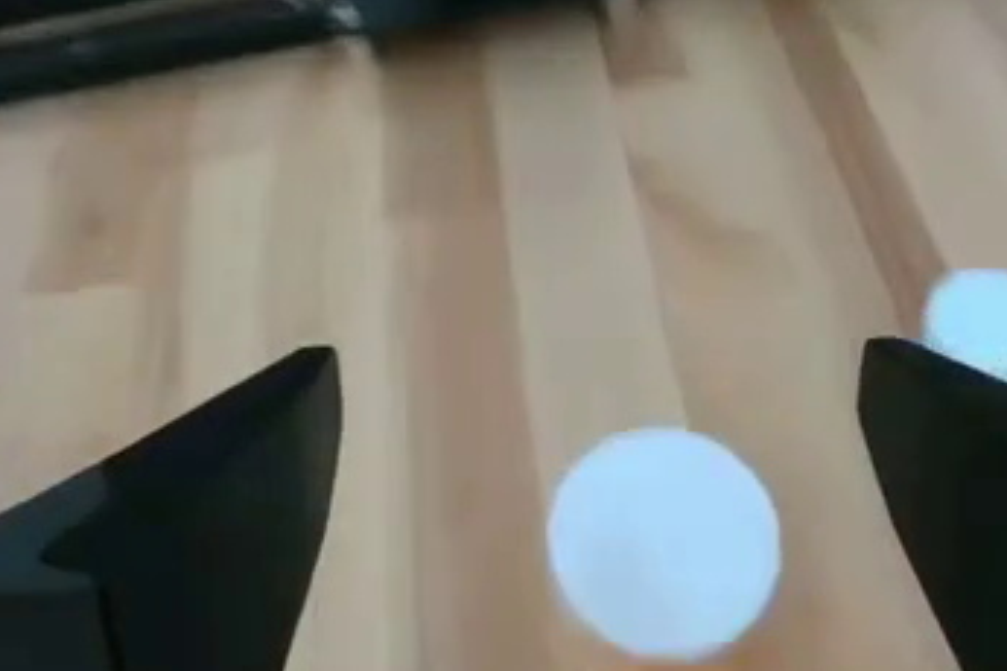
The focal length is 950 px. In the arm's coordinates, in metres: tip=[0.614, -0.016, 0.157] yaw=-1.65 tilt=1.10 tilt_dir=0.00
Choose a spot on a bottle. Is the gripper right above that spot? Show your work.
Bottle: pixel (664, 541)
Where the gripper would land: (640, 639)
Gap right in the picture ~ 0.007 m
Gap up in the picture ~ 0.018 m
Picture right, in the arm's axes = (cos(yaw), sin(yaw)) = (cos(-1.65), sin(-1.65)) = (-0.079, -0.997)
Picture up, in the arm's axes = (-sin(yaw), cos(yaw)) = (0.997, -0.079)
Move = gap right * picture right + gap up * picture up = 0.007 * (-0.079, -0.997) + 0.018 * (0.997, -0.079) = (0.017, -0.008) m
New position = tip + move = (0.614, -0.016) + (0.017, -0.008) = (0.631, -0.024) m
Length of the move = sqrt(0.017**2 + (-0.008)**2) = 0.019 m
Lined up (within 0.02 m)? 0.019 < 0.02, so yes
